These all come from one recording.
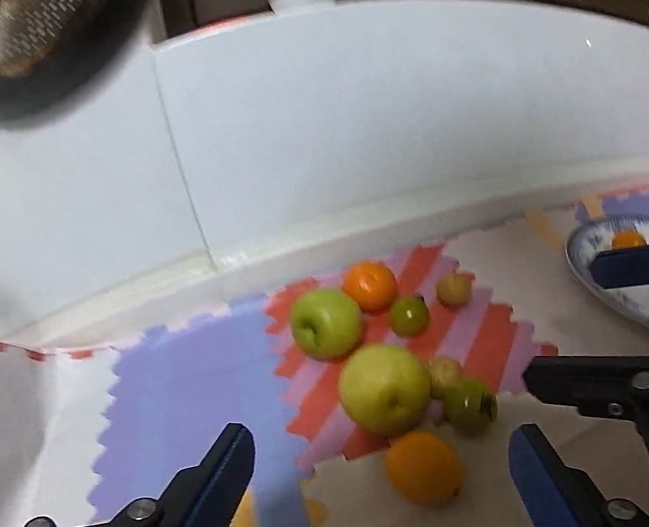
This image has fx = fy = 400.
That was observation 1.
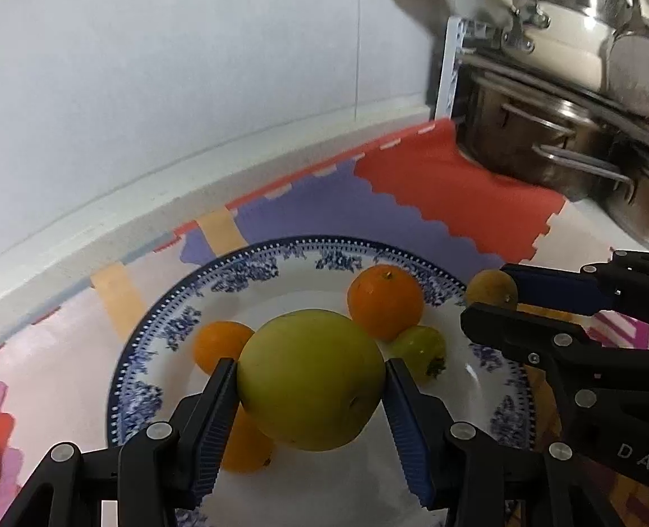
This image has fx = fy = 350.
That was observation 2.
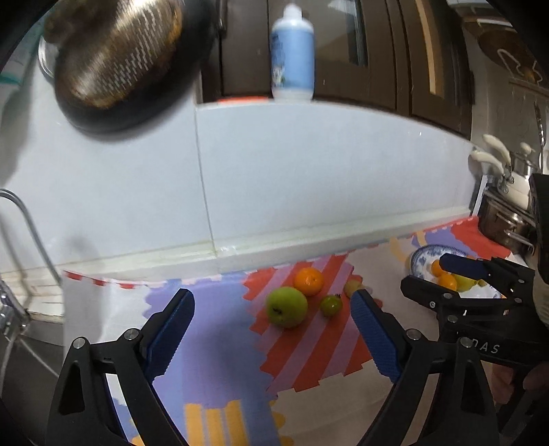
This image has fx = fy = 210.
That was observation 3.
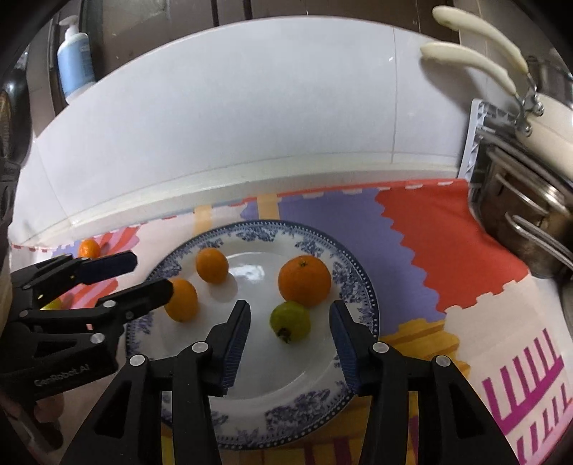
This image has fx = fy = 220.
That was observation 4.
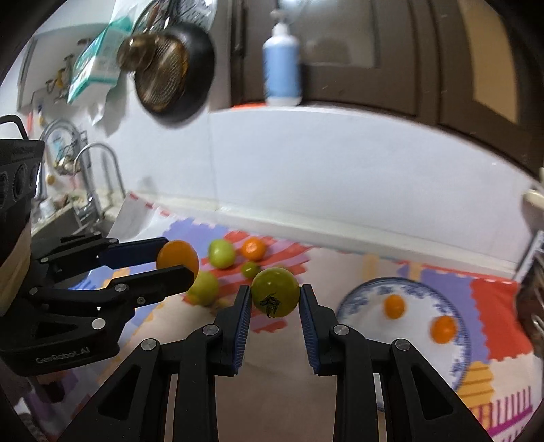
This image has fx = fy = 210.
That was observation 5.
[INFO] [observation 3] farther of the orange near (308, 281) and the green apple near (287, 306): the orange
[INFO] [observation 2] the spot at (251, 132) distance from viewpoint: 25.6 centimeters
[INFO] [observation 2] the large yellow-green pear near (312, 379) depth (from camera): 9.1 centimeters
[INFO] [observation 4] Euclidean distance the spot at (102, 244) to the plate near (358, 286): 38.6 centimeters
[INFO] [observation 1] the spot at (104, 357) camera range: 33.2 centimeters
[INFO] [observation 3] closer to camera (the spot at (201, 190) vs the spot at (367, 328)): the spot at (367, 328)
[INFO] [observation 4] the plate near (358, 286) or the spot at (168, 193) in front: the plate near (358, 286)
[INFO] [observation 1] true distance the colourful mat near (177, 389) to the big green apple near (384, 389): 17.4 centimeters
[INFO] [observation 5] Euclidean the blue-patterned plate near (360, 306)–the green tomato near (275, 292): 20.0 centimeters
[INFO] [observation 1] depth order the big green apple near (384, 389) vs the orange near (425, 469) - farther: the big green apple
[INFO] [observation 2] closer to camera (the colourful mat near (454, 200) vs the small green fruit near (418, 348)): the small green fruit
